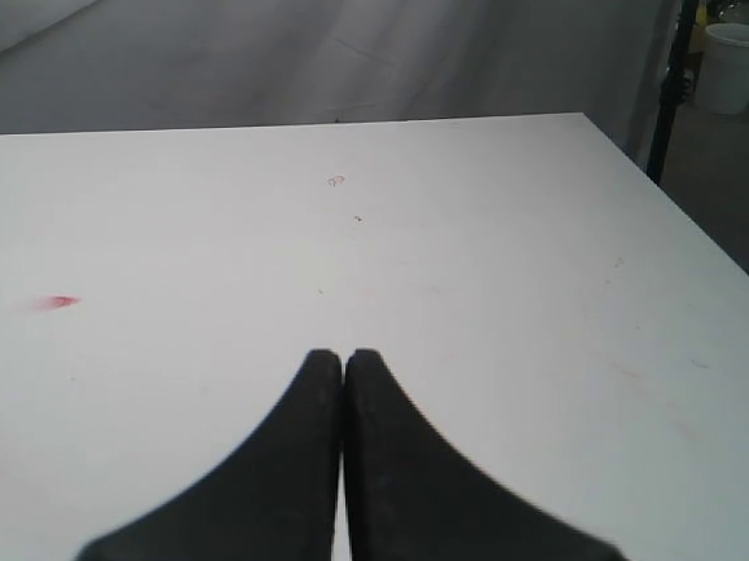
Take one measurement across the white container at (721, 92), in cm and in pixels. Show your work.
True size ≈ 34.9 cm
Edge pixels: (721, 25), (721, 113)
Apparent size = 113 − 25 = 88 px
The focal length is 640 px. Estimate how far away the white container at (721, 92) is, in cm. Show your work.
Depth = focal length × true size / apparent size = 640 × 34.9 / 88 = 253.8 cm
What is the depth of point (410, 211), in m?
0.524
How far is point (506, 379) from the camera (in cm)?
36.6
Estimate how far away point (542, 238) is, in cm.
48.7
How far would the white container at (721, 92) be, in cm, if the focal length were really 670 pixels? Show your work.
Depth = focal length × true size / apparent size = 670 × 34.9 / 88 = 265.7 cm
